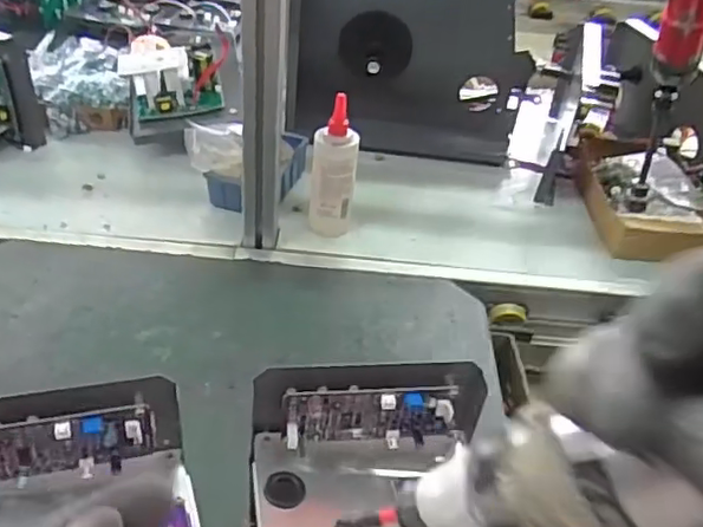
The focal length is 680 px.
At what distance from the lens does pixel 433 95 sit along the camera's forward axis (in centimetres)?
103.4

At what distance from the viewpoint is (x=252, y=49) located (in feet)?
2.205

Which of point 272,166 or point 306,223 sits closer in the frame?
point 272,166

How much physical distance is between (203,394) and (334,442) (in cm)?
24.0

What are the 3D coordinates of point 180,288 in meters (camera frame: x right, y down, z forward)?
(-0.191, 0.028, 0.753)

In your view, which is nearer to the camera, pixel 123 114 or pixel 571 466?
pixel 571 466

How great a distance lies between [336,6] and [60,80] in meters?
0.419

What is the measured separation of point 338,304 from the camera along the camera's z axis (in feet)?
2.512

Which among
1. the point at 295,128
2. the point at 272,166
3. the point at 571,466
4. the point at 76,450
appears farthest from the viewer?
the point at 295,128

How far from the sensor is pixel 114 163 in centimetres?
96.4

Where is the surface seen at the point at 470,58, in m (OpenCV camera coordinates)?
(0.175, -0.301, 1.007)

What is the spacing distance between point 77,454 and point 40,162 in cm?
65.6

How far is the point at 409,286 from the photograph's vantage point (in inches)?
31.75

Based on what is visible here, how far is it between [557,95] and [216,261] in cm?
65.5

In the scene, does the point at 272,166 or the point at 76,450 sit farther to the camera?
the point at 272,166

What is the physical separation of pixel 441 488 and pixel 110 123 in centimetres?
92.7

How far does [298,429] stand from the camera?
16.81 inches

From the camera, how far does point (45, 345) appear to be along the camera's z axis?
66.5 centimetres

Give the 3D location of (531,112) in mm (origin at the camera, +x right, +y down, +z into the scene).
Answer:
(307, -258, 1180)

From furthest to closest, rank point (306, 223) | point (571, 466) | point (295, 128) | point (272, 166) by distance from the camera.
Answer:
point (295, 128) → point (306, 223) → point (272, 166) → point (571, 466)

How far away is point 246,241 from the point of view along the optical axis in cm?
82.3

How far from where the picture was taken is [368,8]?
971 mm

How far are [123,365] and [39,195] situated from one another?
35.8 cm
